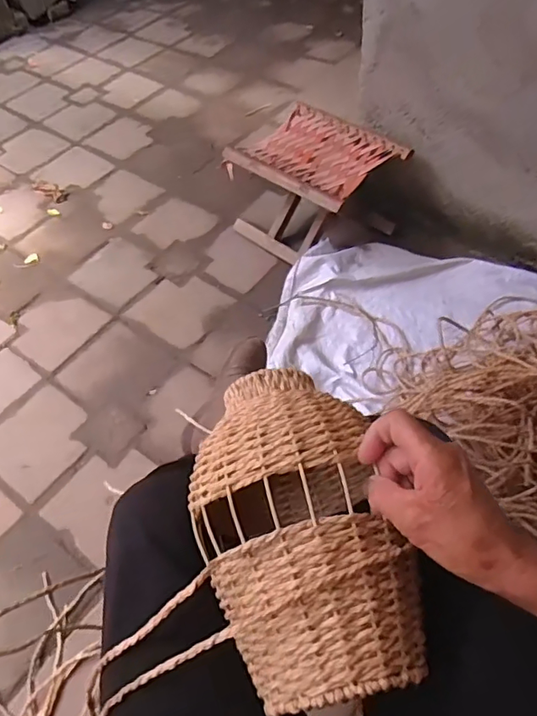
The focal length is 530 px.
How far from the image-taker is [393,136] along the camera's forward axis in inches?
47.75

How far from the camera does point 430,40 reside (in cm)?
102.7

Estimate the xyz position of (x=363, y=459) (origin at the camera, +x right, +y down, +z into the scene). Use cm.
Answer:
(6.9, 7.4, 38.7)

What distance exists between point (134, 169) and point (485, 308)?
1062 mm

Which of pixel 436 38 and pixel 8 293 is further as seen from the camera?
pixel 8 293

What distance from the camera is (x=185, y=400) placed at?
1.063 meters

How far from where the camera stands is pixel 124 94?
1.842m

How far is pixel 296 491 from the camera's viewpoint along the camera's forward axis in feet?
1.764

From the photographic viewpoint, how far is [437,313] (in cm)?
119.3

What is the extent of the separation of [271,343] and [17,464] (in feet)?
1.816

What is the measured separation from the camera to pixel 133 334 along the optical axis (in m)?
1.188

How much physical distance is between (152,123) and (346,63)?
2.401ft

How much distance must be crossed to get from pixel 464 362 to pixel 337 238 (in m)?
0.496

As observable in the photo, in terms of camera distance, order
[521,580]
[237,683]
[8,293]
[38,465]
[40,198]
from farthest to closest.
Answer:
[40,198] > [8,293] > [38,465] > [237,683] > [521,580]

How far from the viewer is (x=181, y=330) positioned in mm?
1182

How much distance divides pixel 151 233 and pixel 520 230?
906mm

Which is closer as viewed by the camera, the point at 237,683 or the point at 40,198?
the point at 237,683

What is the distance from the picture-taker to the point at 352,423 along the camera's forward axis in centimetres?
41.4

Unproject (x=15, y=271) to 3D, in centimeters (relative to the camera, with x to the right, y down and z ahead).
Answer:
(-63.6, -21.7, 133.4)

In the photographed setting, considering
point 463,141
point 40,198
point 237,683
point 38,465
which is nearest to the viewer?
point 237,683

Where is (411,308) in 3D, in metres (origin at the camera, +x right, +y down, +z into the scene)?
(0.325, -0.112, 1.210)

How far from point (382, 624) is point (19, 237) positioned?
1386 mm

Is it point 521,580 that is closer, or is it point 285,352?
point 521,580
